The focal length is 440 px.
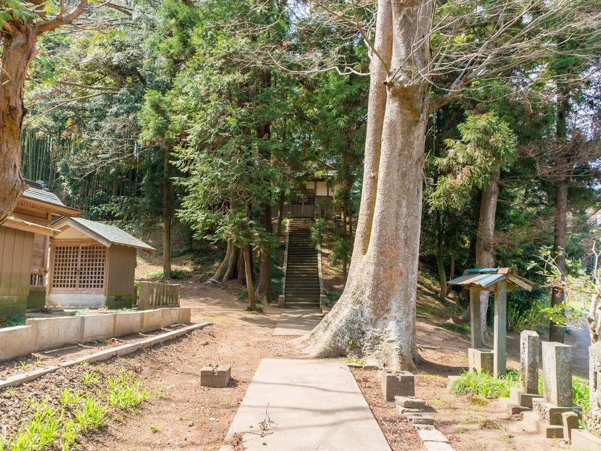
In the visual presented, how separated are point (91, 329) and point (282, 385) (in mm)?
3473

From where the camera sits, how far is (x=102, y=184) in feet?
87.2

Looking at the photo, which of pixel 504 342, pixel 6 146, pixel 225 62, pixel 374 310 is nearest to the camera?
pixel 6 146

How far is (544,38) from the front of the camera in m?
12.8

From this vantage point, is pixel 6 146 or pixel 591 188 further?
pixel 591 188

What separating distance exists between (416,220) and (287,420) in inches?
215

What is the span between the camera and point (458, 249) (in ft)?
64.8

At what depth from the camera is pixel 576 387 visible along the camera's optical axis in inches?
246

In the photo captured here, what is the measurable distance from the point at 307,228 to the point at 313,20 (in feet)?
50.5

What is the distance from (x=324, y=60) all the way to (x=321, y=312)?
358 inches

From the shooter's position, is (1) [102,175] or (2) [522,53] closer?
(2) [522,53]

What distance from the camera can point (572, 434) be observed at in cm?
439

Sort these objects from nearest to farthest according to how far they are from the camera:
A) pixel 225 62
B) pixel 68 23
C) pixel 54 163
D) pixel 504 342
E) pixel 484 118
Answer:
pixel 68 23 → pixel 504 342 → pixel 484 118 → pixel 225 62 → pixel 54 163

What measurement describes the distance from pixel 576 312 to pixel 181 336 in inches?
320

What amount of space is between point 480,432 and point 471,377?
1901mm

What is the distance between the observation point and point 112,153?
67.4 feet

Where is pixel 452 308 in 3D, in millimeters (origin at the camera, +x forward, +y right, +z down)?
(19474, 6743, 3673)

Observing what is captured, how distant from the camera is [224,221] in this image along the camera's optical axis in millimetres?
15277

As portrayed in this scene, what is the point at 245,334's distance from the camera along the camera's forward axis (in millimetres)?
11973

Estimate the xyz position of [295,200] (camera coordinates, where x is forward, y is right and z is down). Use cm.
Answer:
(2925, -34, -168)

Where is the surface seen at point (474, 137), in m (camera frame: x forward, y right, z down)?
(13.30, 5.26, -2.67)

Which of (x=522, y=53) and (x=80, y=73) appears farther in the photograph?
(x=80, y=73)

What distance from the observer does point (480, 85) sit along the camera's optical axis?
14287mm
